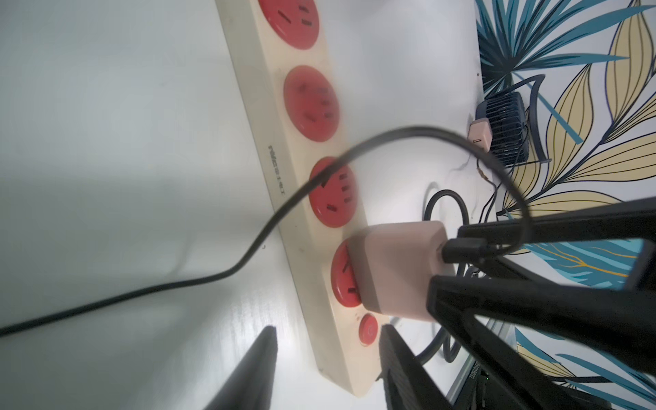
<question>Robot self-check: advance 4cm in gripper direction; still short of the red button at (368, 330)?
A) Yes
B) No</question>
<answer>B) No</answer>
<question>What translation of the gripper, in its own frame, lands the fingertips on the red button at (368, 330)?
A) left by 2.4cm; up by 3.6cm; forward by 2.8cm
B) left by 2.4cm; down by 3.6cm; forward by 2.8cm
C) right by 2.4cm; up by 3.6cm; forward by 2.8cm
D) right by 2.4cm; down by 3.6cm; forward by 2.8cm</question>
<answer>D) right by 2.4cm; down by 3.6cm; forward by 2.8cm</answer>
